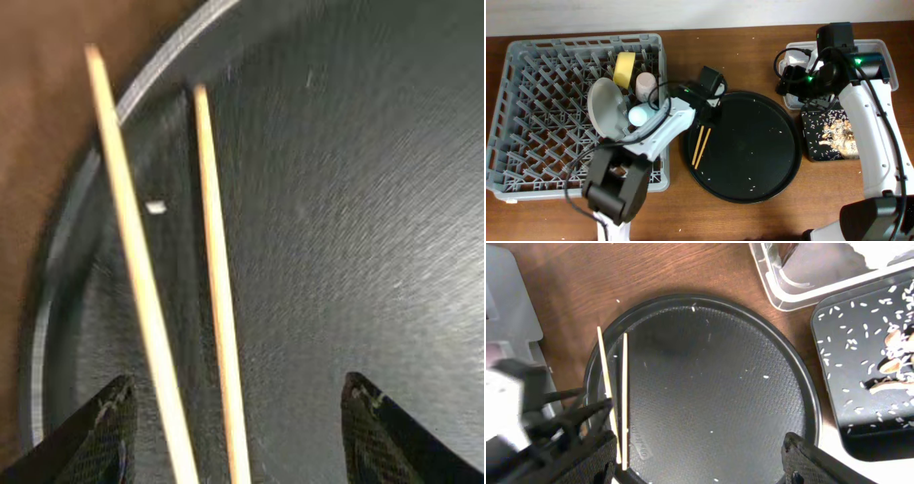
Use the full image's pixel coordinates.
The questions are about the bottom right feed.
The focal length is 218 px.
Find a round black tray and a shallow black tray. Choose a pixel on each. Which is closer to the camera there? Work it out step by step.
Round black tray: at (719, 377), depth ≈ 30.8 cm
Shallow black tray: at (860, 343), depth ≈ 25.2 cm
Compare the depths: 25.2 < 30.8
Closer to the camera: shallow black tray
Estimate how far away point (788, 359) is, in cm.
27.2
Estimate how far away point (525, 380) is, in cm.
19.7
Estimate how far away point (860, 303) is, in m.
0.245
